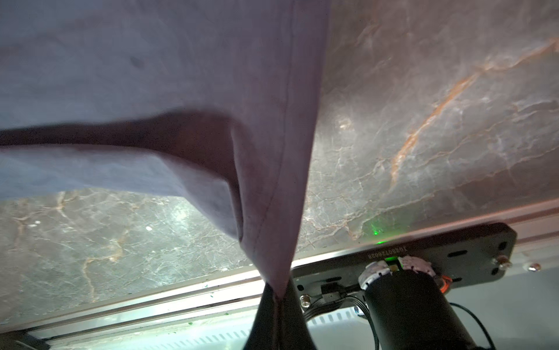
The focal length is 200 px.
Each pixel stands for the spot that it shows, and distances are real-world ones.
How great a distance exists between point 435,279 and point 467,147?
12.0 cm

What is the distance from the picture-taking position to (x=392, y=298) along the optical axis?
14.4 cm

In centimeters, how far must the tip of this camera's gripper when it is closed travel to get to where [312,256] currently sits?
11.6

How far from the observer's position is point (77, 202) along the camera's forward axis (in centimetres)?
16.7

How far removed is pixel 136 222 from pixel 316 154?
0.553ft

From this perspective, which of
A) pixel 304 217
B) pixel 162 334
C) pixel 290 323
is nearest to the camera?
pixel 290 323

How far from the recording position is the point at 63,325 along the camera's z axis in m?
0.271

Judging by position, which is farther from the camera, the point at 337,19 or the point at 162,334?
the point at 162,334

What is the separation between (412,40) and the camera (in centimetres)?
10.9

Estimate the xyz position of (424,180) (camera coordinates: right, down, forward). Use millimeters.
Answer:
(115, 6, 152)

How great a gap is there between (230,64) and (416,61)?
0.108 metres

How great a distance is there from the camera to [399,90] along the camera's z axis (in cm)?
12.2

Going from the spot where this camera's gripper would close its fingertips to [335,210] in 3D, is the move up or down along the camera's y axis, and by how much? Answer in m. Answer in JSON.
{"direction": "up", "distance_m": 0.021}

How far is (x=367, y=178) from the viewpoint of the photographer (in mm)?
152

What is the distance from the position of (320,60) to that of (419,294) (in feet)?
0.566

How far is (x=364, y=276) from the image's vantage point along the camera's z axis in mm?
165

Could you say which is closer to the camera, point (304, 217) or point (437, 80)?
point (437, 80)

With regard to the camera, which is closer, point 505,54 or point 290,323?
point 290,323

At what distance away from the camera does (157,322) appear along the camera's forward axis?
26.1cm

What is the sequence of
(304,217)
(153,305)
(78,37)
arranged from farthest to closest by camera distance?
(153,305)
(304,217)
(78,37)

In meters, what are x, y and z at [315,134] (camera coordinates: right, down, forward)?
(0.027, -0.025, 0.135)

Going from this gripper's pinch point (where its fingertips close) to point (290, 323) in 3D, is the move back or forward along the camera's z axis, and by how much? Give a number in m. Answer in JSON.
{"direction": "back", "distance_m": 0.030}

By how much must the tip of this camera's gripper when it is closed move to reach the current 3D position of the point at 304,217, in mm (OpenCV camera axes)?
(24, -15, 76)

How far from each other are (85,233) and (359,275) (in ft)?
0.837

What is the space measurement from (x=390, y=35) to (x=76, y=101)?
0.614ft

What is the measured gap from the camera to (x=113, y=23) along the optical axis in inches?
3.97

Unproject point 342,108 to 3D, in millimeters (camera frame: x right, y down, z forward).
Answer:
(43, -39, 127)
